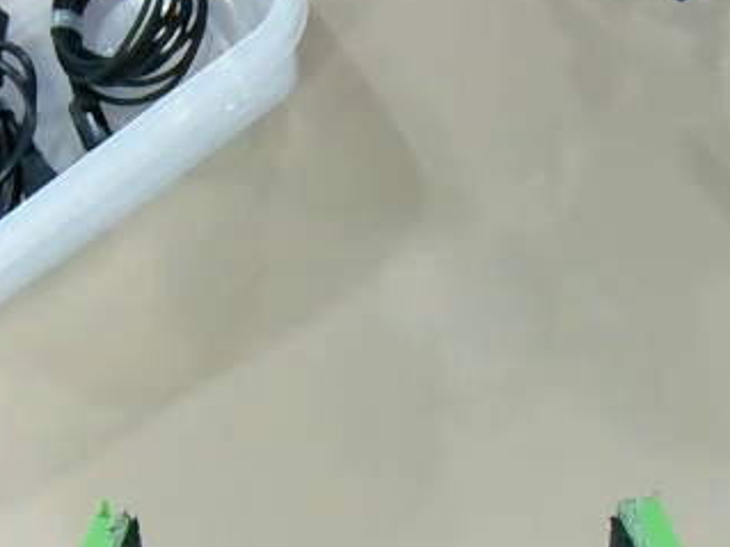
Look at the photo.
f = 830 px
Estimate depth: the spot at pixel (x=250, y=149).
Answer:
46.9 centimetres
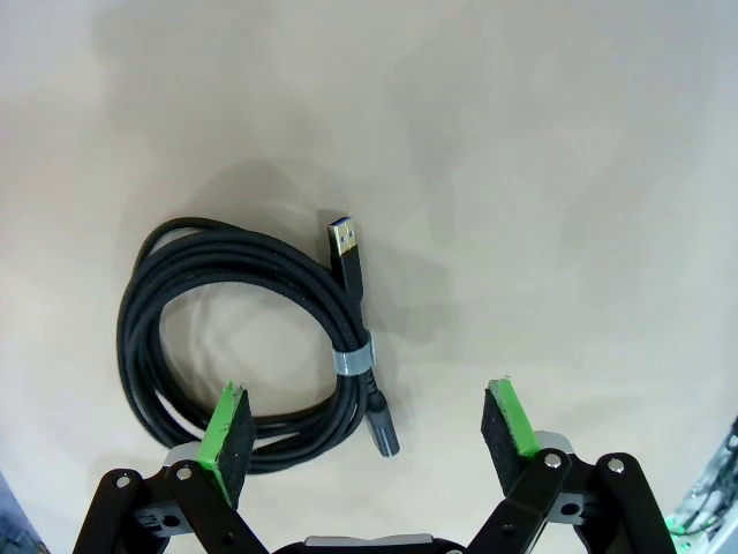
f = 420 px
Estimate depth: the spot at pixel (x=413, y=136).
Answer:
15.2 centimetres
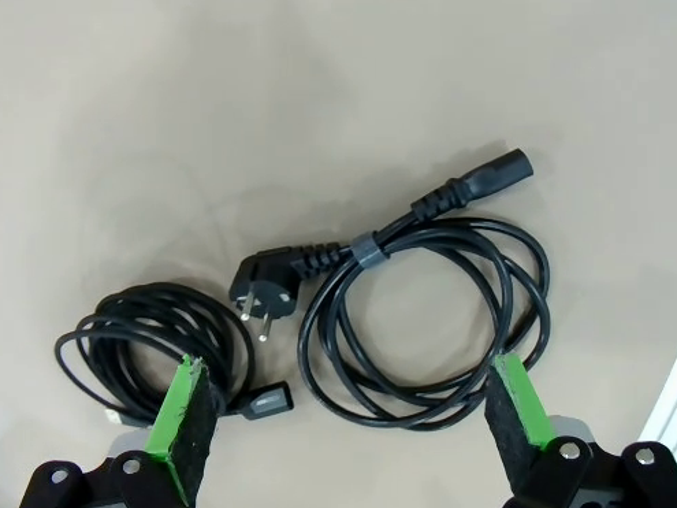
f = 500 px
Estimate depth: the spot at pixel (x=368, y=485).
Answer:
30.3 centimetres
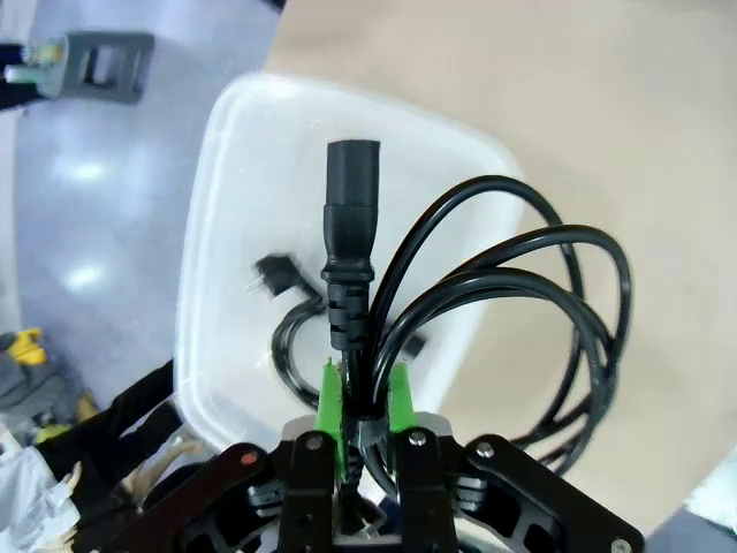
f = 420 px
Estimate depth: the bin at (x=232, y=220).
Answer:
32.1 centimetres
